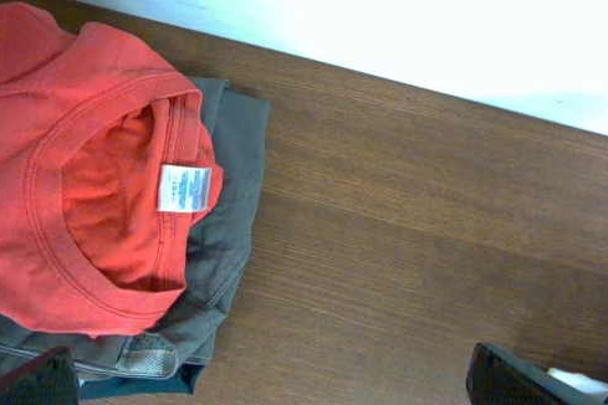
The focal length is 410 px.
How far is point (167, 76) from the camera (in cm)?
32.7
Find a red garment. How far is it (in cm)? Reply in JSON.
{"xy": [57, 113], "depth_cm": 28.6}
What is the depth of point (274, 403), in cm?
36.7
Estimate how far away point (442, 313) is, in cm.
38.8
